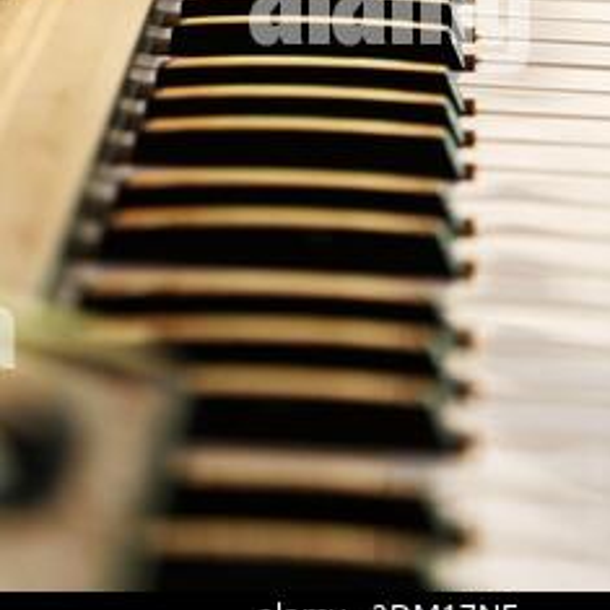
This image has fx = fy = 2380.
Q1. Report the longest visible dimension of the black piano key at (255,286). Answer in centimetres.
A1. 9.0 centimetres

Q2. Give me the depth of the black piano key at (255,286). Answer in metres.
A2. 0.583 metres

